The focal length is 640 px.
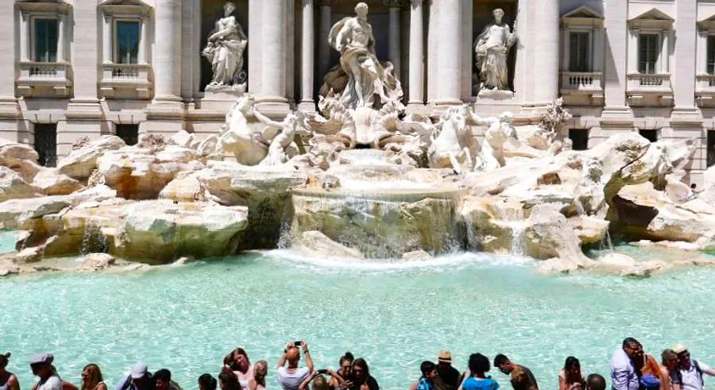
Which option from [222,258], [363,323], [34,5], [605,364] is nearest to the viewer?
[605,364]

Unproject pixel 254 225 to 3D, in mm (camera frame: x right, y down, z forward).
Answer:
(-2132, 626, 13336)

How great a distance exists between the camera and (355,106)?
1842 centimetres

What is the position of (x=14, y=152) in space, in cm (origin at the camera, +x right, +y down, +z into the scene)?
(-845, -104, 1587)

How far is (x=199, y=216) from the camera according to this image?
11.8 meters

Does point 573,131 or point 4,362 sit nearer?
point 4,362

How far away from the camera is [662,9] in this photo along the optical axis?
20.3 m

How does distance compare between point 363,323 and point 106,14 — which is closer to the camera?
point 363,323

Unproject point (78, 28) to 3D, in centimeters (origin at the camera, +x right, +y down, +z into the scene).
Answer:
(-802, -477, 1848)

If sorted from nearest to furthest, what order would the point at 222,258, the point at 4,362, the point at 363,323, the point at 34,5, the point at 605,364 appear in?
1. the point at 4,362
2. the point at 605,364
3. the point at 363,323
4. the point at 222,258
5. the point at 34,5

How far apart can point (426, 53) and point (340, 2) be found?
10.5 feet

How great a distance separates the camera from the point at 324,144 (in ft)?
55.7

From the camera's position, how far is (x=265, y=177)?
12812 mm

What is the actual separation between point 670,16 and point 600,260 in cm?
1223

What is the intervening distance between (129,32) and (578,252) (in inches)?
555

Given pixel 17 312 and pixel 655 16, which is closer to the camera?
pixel 17 312

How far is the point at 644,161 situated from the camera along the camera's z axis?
14.5 m

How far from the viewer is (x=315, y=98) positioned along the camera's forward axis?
1998 cm

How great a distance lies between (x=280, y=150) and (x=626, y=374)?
37.0 feet

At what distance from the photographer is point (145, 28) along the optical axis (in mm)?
18594

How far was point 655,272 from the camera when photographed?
35.4ft

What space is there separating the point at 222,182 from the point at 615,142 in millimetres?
8740

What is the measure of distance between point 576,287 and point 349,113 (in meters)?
9.30
